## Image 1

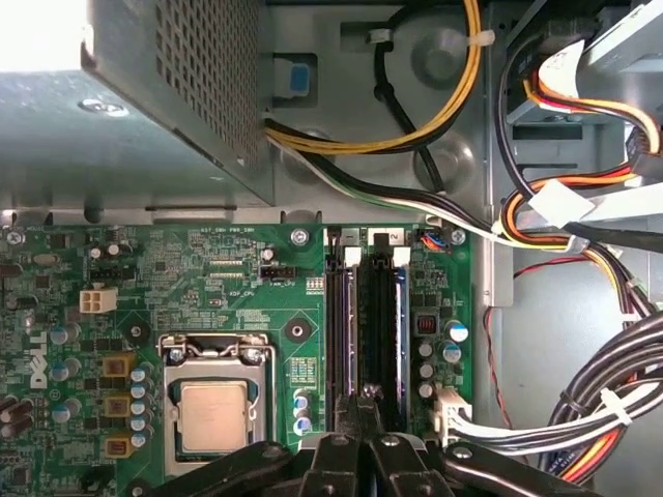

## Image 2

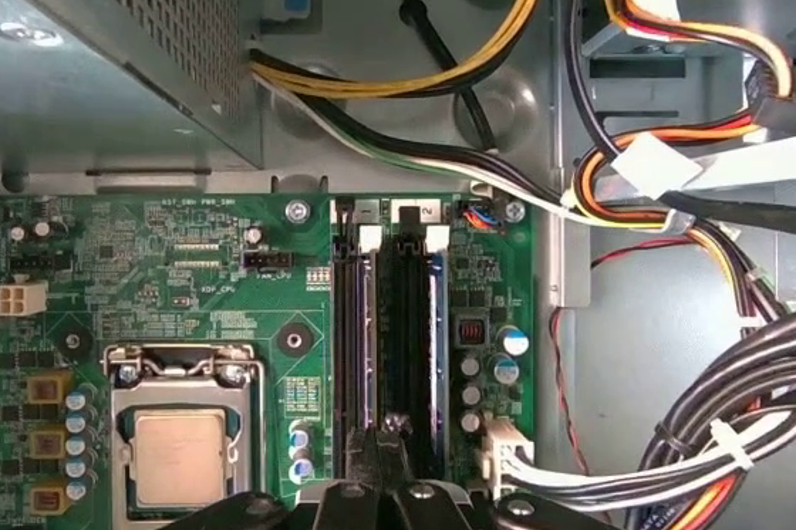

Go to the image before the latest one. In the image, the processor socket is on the left.
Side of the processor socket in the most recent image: left.
